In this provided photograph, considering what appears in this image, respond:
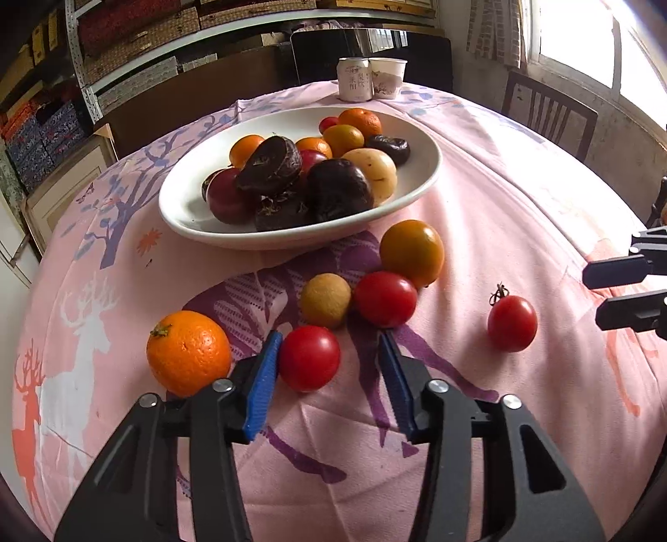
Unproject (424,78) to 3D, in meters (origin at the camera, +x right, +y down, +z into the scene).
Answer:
(0.522, -1.083, 1.039)

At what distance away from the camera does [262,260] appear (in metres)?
0.169

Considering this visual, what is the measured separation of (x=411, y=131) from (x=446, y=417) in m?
0.255

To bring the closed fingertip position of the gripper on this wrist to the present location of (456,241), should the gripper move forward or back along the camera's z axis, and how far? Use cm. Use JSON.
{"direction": "forward", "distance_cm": 3.6}

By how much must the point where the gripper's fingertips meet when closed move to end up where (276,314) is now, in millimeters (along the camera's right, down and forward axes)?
(-30, -12, 12)

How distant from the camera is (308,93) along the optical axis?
460 millimetres

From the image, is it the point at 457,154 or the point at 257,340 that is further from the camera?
the point at 457,154

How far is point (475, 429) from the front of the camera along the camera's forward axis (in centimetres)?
6.1

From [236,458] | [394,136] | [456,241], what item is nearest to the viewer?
[236,458]

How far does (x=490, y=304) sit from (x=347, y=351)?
91 mm

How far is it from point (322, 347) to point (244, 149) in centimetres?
20.2

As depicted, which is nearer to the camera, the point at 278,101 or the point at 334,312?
the point at 334,312

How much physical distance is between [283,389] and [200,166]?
0.237m

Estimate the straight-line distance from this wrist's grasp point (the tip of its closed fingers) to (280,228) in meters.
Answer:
0.070

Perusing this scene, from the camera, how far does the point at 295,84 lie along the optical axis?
3.069ft

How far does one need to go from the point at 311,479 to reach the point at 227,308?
0.107m

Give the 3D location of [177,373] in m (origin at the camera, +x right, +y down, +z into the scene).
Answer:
(-0.070, 0.045, 0.097)

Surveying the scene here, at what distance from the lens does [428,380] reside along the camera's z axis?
81mm

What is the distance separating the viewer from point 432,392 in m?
0.071

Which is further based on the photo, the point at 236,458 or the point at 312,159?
the point at 312,159

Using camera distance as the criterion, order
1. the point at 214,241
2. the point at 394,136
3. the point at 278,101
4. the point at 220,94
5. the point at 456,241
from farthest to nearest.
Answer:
the point at 220,94 > the point at 278,101 > the point at 394,136 > the point at 456,241 > the point at 214,241

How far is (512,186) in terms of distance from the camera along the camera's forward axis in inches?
7.97

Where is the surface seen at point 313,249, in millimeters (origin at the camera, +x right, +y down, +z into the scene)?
(-11, -17, 172)

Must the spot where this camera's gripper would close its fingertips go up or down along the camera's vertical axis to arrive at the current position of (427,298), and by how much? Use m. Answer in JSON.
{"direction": "up", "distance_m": 0.021}

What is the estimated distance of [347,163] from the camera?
13.8 cm

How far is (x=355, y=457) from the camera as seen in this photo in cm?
9.4

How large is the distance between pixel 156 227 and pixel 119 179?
27.6cm
